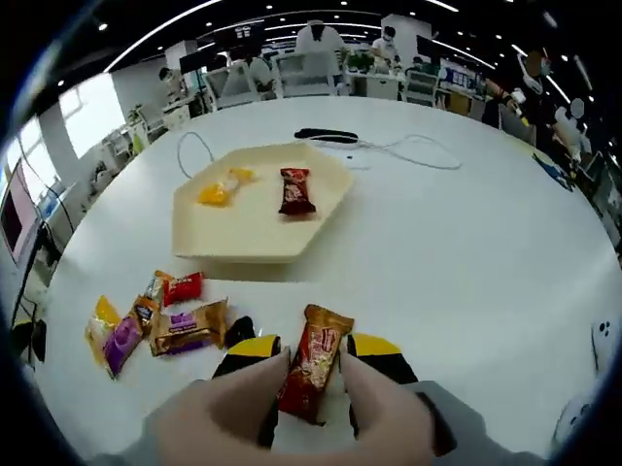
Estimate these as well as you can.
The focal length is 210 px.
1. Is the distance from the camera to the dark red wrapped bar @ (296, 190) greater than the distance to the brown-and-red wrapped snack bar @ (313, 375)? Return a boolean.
True
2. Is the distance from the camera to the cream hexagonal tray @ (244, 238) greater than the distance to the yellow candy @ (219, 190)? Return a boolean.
False
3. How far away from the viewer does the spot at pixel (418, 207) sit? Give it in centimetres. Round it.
Around 22 cm.
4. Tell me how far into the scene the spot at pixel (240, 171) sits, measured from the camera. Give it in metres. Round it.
Around 0.25 m.
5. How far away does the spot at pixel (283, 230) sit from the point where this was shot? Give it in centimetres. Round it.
Around 20 cm.
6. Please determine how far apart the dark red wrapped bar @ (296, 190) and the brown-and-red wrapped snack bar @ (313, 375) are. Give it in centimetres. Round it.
Around 17 cm.
